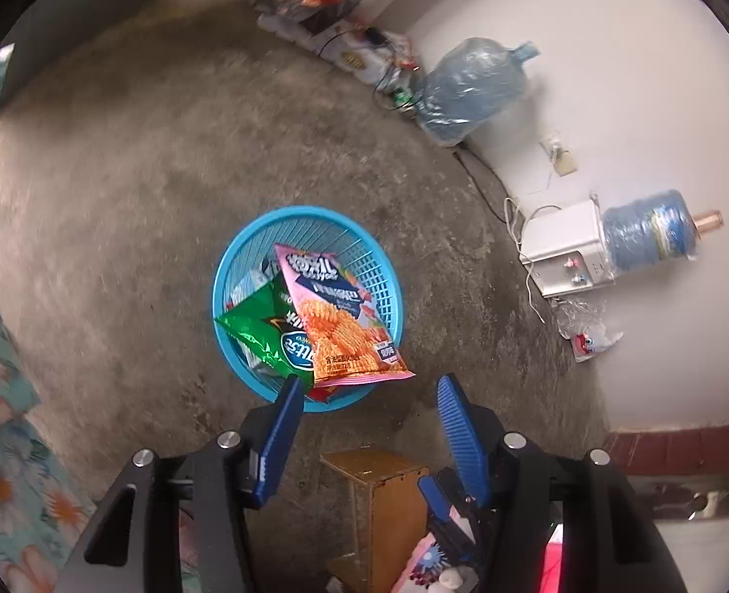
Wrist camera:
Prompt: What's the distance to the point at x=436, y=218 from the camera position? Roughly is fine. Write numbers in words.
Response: Eighty-five centimetres

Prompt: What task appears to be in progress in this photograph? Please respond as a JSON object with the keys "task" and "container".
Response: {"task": "picking up or placing snack bags", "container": "blue plastic basket"}

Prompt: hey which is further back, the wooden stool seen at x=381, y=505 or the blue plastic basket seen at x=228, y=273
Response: The wooden stool

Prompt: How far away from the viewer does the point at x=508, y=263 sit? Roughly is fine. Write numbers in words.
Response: One hundred five centimetres

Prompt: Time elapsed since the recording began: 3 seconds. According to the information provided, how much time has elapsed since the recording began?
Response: The time elapsed since the recording began is 3 seconds.

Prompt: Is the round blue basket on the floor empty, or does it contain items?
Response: It contains items

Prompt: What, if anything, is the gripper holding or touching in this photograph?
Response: Nothing

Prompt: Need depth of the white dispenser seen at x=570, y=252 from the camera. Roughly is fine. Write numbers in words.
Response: Ninety-five centimetres

